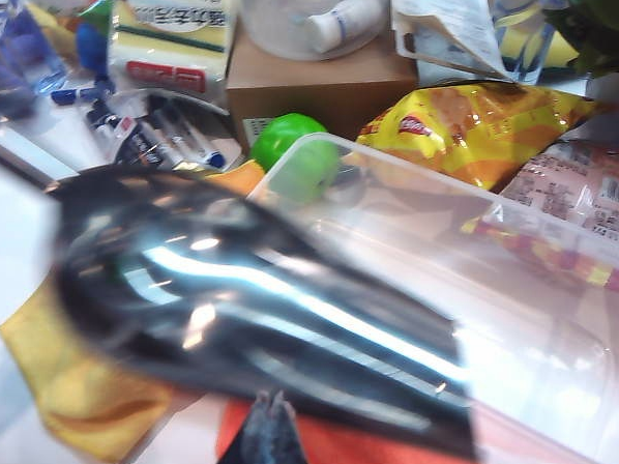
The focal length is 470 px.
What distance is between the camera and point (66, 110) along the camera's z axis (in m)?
0.564

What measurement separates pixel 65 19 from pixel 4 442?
47.8 centimetres

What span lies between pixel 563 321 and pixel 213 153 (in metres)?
0.352

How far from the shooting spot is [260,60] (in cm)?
44.4

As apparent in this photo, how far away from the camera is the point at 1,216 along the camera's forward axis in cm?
48.0

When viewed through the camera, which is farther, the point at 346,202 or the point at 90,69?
the point at 90,69

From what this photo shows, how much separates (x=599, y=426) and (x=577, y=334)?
68mm

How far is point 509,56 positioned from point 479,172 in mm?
156

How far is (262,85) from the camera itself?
42.6cm

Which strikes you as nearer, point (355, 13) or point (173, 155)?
point (355, 13)

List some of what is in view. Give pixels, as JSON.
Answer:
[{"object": "blurred scoop", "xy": [243, 305]}, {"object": "transparent plastic box", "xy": [511, 283]}]

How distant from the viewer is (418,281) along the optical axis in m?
0.401

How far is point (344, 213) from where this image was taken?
44.5 cm

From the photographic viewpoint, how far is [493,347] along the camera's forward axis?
14.38 inches

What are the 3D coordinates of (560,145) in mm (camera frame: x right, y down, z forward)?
(200, -69, 377)

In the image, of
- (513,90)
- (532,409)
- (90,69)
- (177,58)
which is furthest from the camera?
(90,69)

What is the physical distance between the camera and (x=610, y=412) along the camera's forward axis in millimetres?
331

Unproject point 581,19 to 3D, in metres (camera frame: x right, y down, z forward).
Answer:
(0.183, -0.143, 0.317)
